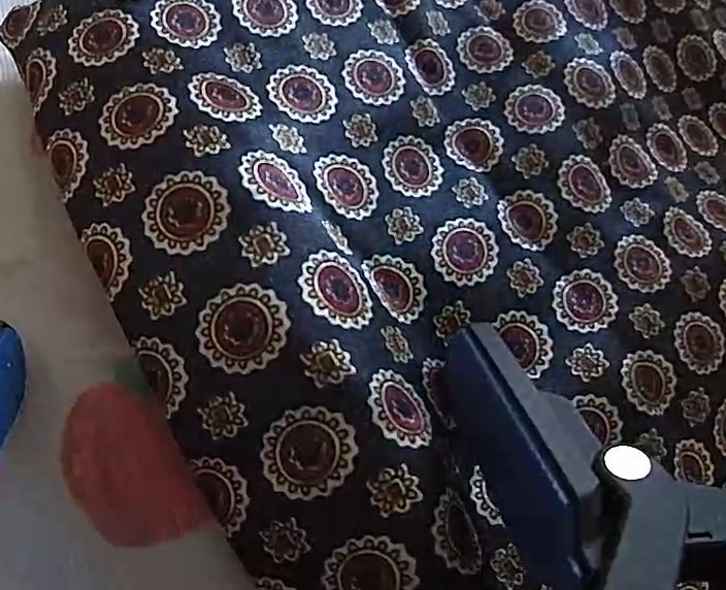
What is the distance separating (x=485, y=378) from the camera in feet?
0.332

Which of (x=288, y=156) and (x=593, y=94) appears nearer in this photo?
(x=288, y=156)

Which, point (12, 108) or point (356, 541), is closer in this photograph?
point (356, 541)

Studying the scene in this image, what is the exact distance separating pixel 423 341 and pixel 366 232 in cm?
2.4

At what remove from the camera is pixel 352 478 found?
98 millimetres

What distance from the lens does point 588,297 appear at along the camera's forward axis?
5.42 inches

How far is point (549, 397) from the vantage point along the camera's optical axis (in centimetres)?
9.5

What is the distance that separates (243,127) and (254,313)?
38 mm

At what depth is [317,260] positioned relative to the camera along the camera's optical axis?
0.361ft

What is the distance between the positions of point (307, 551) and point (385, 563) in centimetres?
1.2

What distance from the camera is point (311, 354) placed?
0.102m

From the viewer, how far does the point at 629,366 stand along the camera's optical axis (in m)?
0.133

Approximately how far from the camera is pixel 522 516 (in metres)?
0.087

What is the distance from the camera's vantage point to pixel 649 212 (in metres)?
0.151

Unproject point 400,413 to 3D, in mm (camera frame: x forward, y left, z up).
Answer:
(103, -6, -19)

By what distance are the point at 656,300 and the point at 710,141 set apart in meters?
0.064

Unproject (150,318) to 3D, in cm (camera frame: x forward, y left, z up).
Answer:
(10.9, 3.7, -0.5)

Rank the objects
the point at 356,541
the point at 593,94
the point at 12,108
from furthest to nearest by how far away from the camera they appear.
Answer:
the point at 593,94 → the point at 12,108 → the point at 356,541

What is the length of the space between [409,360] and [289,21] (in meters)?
0.080

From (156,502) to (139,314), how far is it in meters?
0.035

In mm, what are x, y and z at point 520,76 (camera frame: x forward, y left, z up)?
(155, -42, 54)

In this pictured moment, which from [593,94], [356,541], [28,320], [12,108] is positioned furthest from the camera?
[593,94]
